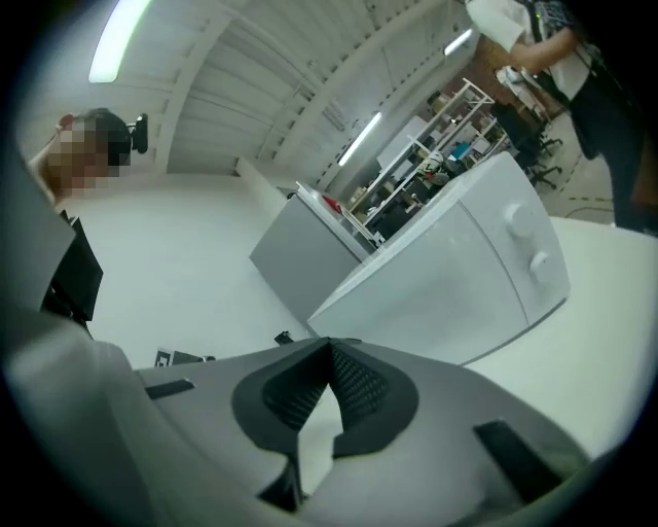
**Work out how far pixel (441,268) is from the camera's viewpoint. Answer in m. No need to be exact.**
Close to 0.18 meters.

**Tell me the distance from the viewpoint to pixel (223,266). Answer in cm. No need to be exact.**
87 centimeters from the camera.

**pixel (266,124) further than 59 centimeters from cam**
Yes

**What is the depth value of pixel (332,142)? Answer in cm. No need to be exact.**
Roughly 230 centimeters.

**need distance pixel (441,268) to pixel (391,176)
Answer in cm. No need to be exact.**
Best guess: 326 centimeters.

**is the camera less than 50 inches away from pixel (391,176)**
No

